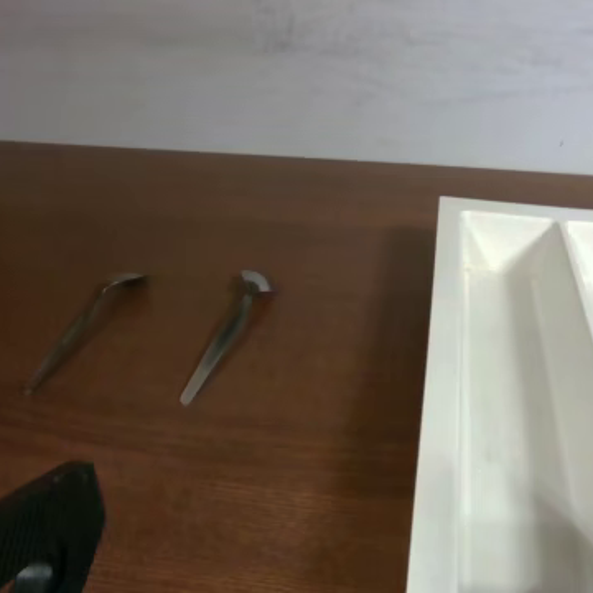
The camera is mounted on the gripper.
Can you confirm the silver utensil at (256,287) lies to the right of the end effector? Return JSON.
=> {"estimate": false}
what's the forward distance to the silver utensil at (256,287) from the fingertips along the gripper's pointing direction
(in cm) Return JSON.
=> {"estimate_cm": 30.2}
